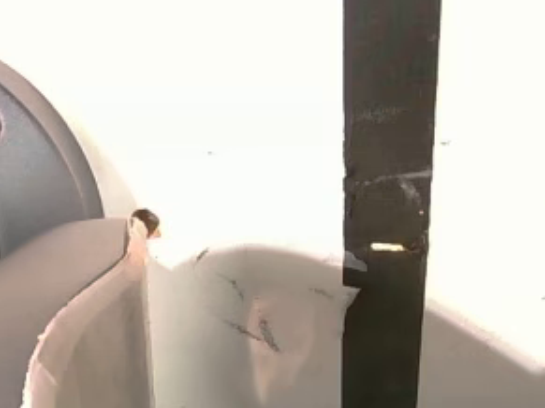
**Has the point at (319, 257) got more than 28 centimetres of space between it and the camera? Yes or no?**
no

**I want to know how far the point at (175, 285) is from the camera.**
around 20.4 centimetres

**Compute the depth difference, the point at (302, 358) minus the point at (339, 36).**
around 3.2 centimetres

